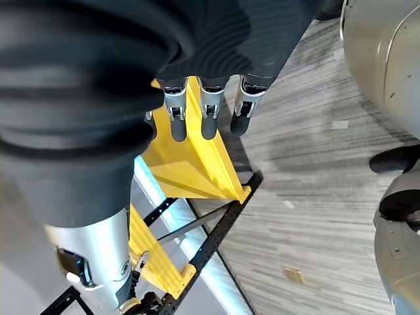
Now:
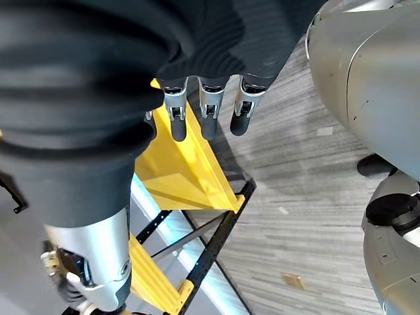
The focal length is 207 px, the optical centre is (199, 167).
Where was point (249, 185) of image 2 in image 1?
[256, 177]
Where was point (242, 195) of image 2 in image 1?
[249, 187]
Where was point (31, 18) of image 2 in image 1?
on the gripper
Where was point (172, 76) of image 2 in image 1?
on the gripper
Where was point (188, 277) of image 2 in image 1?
[190, 262]
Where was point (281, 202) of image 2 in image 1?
[287, 196]
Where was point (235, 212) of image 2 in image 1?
[241, 202]
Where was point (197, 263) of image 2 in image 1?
[200, 249]
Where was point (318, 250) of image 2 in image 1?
[321, 246]
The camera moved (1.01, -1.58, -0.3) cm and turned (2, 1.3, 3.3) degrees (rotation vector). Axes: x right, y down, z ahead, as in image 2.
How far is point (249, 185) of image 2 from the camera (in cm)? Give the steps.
Match in image 1: (256, 177)
Lens distortion: small
With the camera's turn undone = (256, 177) rotated by (-2, -1.3, -3.3) degrees = (252, 181)
Parallax in y = 181 − 185 = -4 px, too small to triangulate
Depth ≈ 79.9 cm
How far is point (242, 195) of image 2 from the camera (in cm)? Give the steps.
Match in image 1: (249, 187)
Lens distortion: small
With the camera's turn undone = (249, 187) rotated by (-2, -1.3, -3.3) degrees = (246, 191)
Parallax in x = 246 − 242 = 4 px, too small to triangulate
Depth ≈ 74.5 cm
